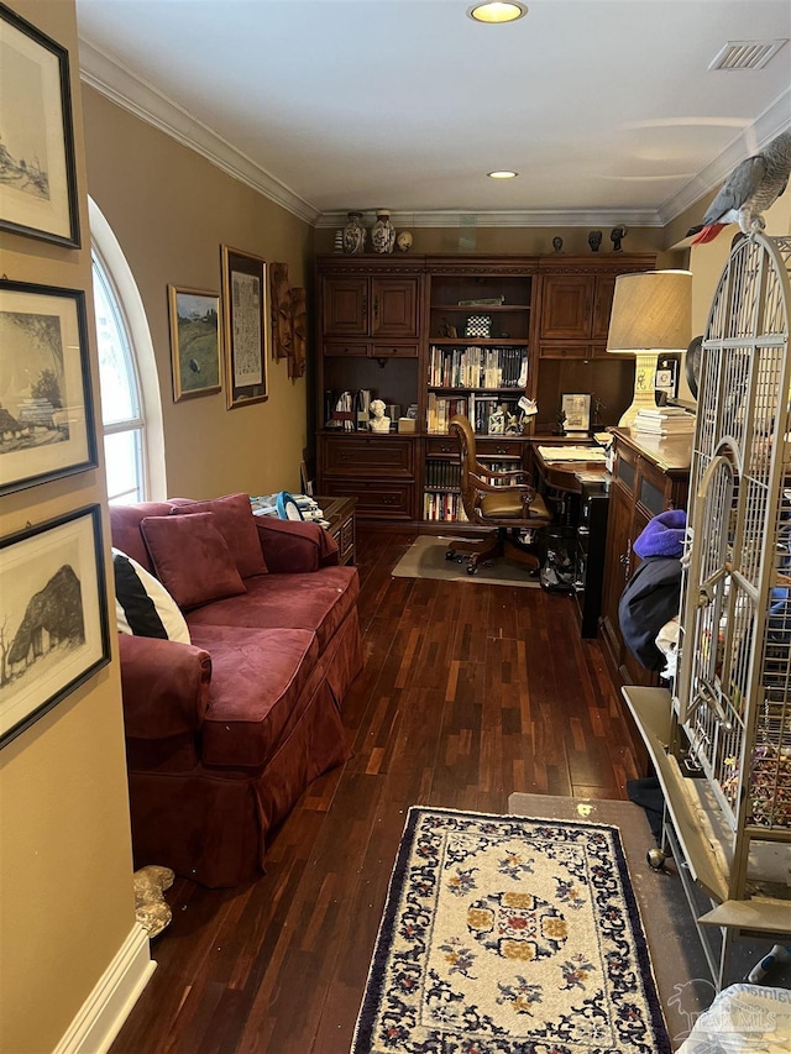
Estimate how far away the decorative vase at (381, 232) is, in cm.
594.1
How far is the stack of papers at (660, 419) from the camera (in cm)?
331.4
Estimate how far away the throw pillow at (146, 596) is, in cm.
236.9
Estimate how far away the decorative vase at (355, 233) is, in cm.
596.5
